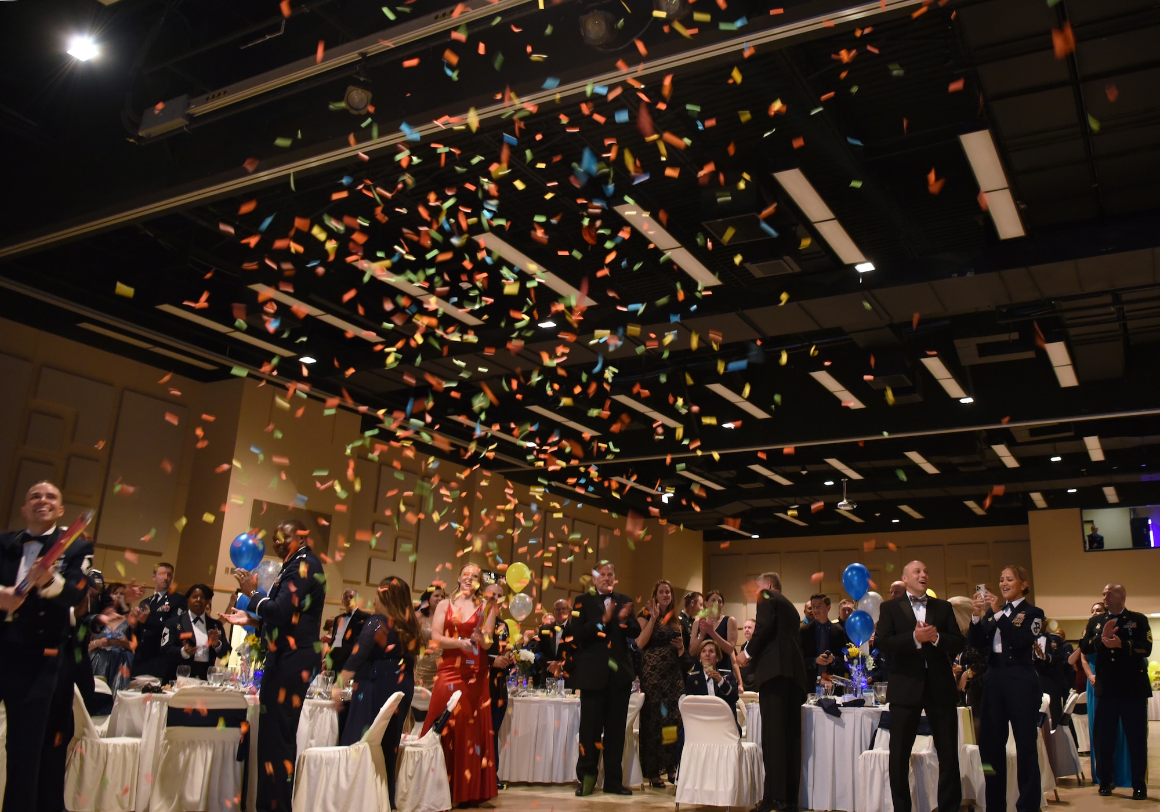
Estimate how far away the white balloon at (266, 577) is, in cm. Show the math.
Edges: (275, 560), (259, 590)
Physical span ≈ 29.1 cm
Apparent span = √((275 − 259)² + (590 − 560)²) = 34 px
Focal length ≈ 880 px
Depth = focal length × physical span ÷ apparent span = 880 × 29.1 ÷ 34 = 753.2 cm
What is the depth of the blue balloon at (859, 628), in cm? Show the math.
Edges: (851, 613), (869, 640)
Physical span ≈ 30.5 cm
Apparent span = √((869 − 851)² + (640 − 613)²) = 32 px
Depth = focal length × physical span ÷ apparent span = 880 × 30.5 ÷ 32 = 838.8 cm
